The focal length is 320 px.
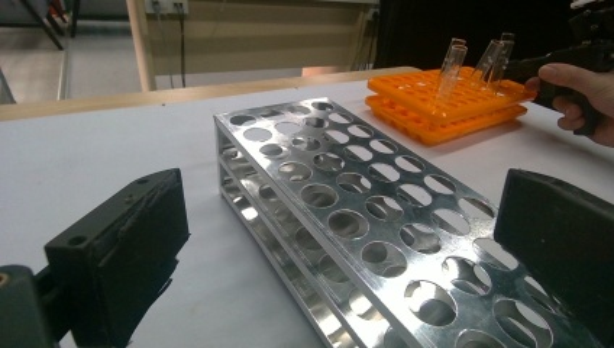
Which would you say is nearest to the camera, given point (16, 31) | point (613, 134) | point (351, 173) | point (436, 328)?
point (436, 328)

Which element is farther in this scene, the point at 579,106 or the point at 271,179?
the point at 579,106

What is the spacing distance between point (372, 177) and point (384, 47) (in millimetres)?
1610

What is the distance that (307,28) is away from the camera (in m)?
1.677

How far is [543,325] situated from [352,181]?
98 mm

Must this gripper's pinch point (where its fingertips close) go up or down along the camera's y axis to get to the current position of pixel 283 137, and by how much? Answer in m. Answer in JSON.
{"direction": "up", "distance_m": 0.026}

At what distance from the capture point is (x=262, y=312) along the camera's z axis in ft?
0.590

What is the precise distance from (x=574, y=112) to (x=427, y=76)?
18.5cm

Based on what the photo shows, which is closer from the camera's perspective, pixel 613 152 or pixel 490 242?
pixel 490 242

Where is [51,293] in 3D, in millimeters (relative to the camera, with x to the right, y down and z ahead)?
(-45, 21, 55)

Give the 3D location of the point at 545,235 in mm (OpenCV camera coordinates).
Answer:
(60, 15, 79)

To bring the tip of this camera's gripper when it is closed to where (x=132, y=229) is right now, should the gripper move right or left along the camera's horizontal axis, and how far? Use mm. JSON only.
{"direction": "left", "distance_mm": 46}

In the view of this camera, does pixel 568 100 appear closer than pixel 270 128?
No

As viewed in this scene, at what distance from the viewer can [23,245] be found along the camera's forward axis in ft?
0.653

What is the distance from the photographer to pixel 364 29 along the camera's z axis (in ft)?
5.925

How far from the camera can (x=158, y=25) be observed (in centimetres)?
133.9

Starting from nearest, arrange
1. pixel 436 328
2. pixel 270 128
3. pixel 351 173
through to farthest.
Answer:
pixel 436 328 < pixel 351 173 < pixel 270 128

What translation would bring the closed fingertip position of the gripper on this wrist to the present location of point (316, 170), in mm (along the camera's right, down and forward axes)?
(-4, -4, 66)

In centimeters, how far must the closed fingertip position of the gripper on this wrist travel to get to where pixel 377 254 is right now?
4.1

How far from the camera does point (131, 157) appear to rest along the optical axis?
293 millimetres

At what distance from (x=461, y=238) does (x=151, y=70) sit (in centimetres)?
159.3

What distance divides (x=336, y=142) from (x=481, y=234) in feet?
0.326

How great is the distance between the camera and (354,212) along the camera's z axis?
0.151 m

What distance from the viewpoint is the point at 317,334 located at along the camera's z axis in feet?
0.550

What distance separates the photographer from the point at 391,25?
153.6 cm

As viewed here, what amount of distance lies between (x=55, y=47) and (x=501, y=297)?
145.28 inches

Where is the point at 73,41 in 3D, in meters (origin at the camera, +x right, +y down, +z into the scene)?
(-2.218, -1.261, 2.958)
